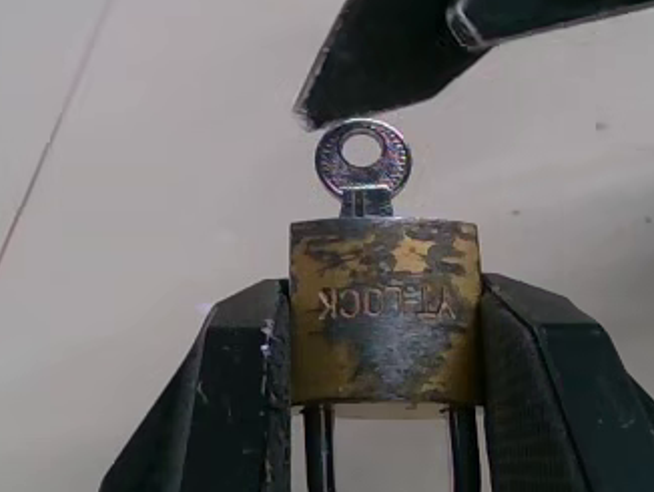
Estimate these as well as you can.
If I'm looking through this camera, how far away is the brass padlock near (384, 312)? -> Approx. 8.9 cm.
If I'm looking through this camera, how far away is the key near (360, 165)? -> Approx. 10.8 cm.
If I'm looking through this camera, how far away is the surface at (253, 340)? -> Approx. 7.9 cm.
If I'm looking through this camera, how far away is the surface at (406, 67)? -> Approx. 12.9 cm.
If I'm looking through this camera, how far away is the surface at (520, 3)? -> Approx. 9.1 cm.
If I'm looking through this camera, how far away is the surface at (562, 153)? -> Approx. 26.9 cm.
